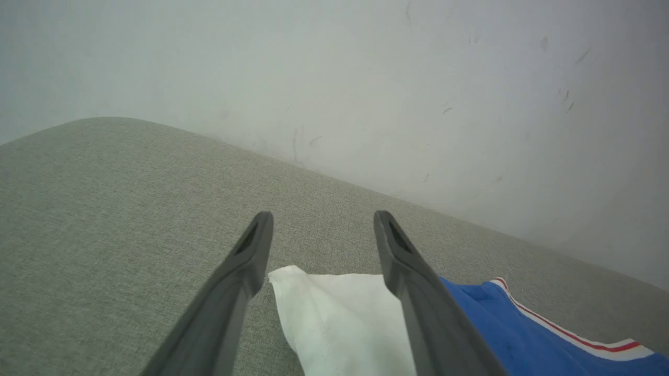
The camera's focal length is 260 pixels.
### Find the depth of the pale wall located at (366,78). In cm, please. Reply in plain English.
Along the camera's viewing axis, the pale wall located at (366,78) is 42 cm out.

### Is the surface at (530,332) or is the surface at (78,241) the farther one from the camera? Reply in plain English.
Between the surface at (78,241) and the surface at (530,332), the one that lies farther from the camera is the surface at (530,332).

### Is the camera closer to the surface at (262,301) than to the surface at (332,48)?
Yes

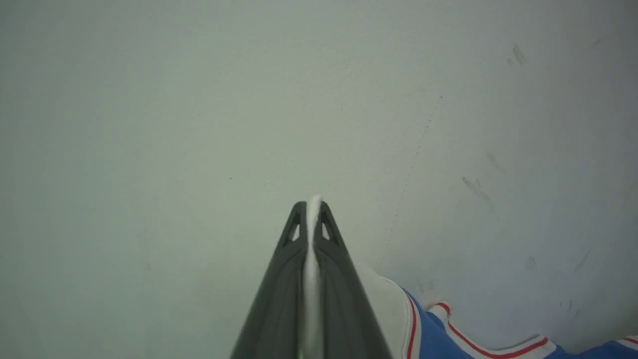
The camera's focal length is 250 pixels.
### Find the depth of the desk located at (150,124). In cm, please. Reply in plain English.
Along the camera's viewing axis, the desk located at (150,124) is 16 cm out.

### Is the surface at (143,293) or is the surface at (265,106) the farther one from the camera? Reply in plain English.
Between the surface at (265,106) and the surface at (143,293), the one that lies farther from the camera is the surface at (143,293).

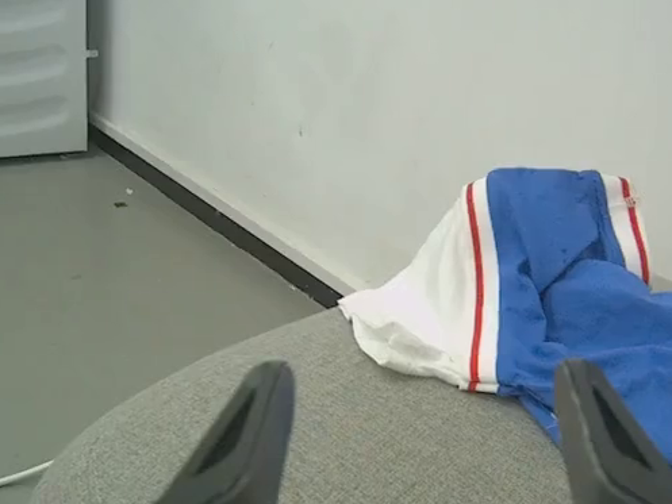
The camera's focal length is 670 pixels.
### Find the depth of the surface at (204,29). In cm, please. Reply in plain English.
Along the camera's viewing axis, the surface at (204,29) is 127 cm out.

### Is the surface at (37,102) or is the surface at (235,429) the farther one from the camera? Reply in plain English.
Between the surface at (235,429) and the surface at (37,102), the one that lies farther from the camera is the surface at (37,102).

